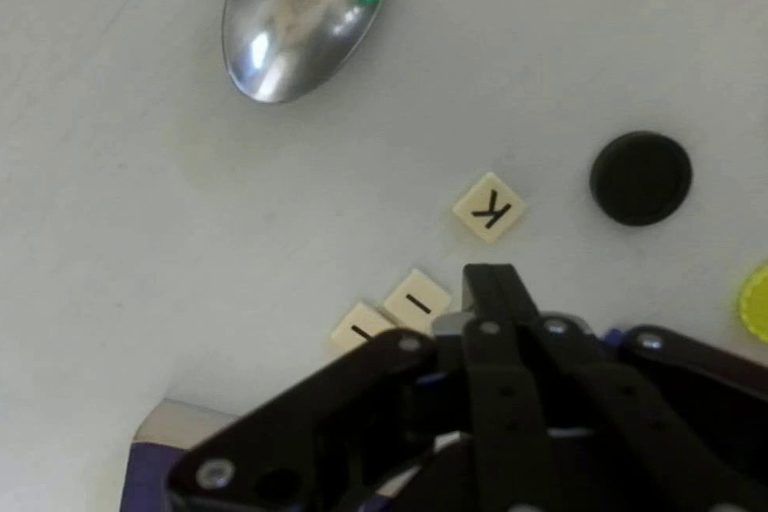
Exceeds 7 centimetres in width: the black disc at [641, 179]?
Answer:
no
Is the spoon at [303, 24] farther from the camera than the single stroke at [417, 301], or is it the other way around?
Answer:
the single stroke
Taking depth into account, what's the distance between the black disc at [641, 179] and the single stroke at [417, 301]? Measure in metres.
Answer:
0.087 metres
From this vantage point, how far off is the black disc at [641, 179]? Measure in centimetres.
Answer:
19.0 centimetres
